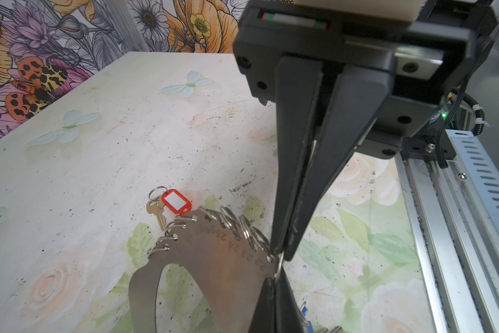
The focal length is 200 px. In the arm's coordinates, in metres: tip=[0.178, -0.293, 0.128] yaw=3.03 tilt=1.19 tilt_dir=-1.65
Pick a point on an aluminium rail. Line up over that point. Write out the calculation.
Aluminium rail: pixel (432, 250)
Spot straight below the gripper: (285, 327)
Error right in the picture ≈ 0.162 m
Error up in the picture ≈ 0.061 m
Picture right, in the arm's axes = (cos(yaw), sin(yaw)) = (cos(3.03), sin(3.03)) = (-0.994, 0.111)
Picture up, in the arm's axes = (-sin(yaw), cos(yaw)) = (-0.111, -0.994)
Move = error right × picture right + error up × picture up = 0.162 × (-0.994, 0.111) + 0.061 × (-0.111, -0.994) = (-0.168, -0.043) m
New position = tip + move = (0.178, -0.293) + (-0.168, -0.043) = (0.010, -0.336) m
Distance to move = √((-0.168)² + (-0.043)²) = 0.173 m
Lined up already (within 0.02 m)? 0.173 ≥ 0.02, so no
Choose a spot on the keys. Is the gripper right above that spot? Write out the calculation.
Keys: pixel (174, 202)
Spot straight below the gripper: (285, 327)
Error right in the picture ≈ -0.143 m
Error up in the picture ≈ 0.131 m
Picture right, in the arm's axes = (cos(yaw), sin(yaw)) = (cos(3.03), sin(3.03)) = (-0.994, 0.111)
Picture up, in the arm's axes = (-sin(yaw), cos(yaw)) = (-0.111, -0.994)
Move = error right × picture right + error up × picture up = -0.143 × (-0.994, 0.111) + 0.131 × (-0.111, -0.994) = (0.128, -0.146) m
New position = tip + move = (0.178, -0.293) + (0.128, -0.146) = (0.306, -0.439) m
Distance to move = √(0.128² + (-0.146)²) = 0.194 m
Lined up (within 0.02 m)? 0.194 ≥ 0.02, so no
